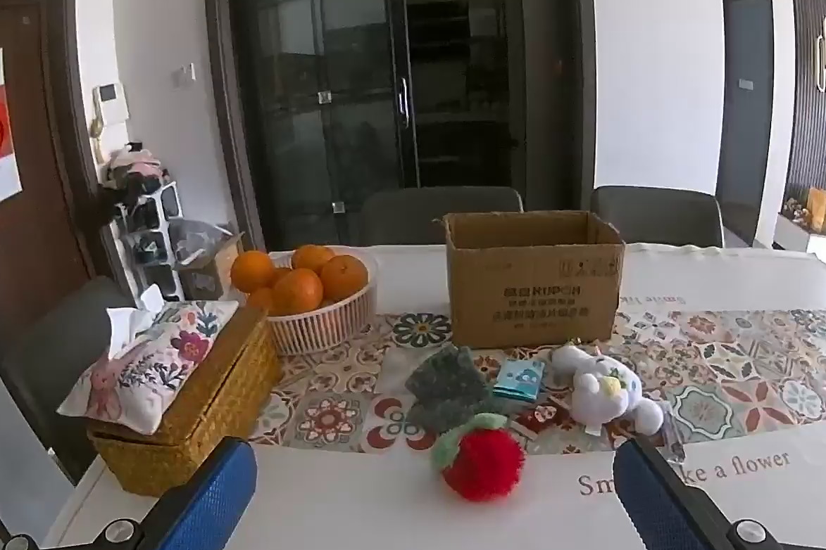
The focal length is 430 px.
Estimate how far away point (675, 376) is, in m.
0.52
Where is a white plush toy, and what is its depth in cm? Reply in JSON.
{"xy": [605, 387], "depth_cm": 42.6}
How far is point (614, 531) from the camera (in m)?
0.34
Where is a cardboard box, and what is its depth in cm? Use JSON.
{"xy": [535, 276], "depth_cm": 53.6}
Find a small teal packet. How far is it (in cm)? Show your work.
Position in the image: (519, 378)
Endpoints: (497, 375), (540, 382)
Apparent size = √((540 - 497)² + (382 - 375)²) = 44 px
Real size ≈ 5.1 cm
Distance = focal length × real size / apparent size = 430 × 5.1 / 44 = 49.8 cm
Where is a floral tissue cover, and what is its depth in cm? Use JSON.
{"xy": [128, 390], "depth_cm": 33.7}
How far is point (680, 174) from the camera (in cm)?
154.6
